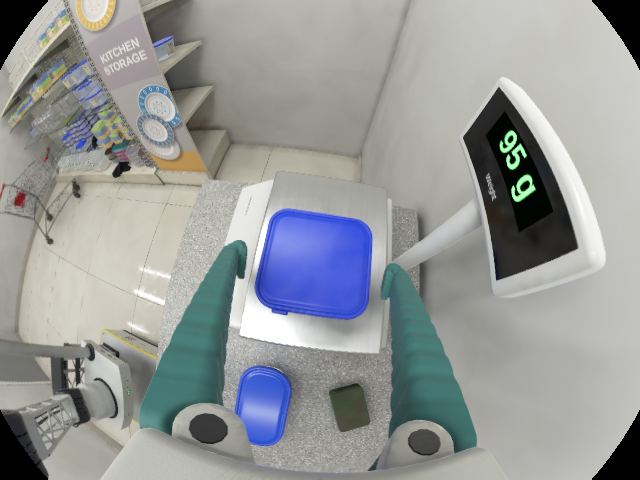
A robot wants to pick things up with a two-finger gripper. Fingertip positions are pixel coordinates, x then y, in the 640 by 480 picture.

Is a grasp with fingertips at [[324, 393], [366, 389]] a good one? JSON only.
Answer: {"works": true}

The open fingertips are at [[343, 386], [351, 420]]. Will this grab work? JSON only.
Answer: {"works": false, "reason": "finger_hits_object"}

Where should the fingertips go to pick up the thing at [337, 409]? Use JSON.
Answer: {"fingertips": [[328, 411], [368, 400]]}

